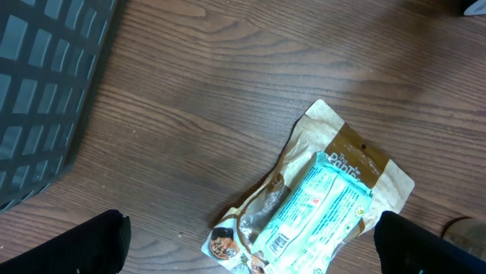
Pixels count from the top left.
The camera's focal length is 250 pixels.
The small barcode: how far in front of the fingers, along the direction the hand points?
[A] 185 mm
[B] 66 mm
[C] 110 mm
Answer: [C] 110 mm
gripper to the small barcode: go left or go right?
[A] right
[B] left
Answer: [A] right
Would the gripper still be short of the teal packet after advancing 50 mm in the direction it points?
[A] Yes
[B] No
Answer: [A] Yes
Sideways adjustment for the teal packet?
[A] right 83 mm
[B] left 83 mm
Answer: [A] right 83 mm
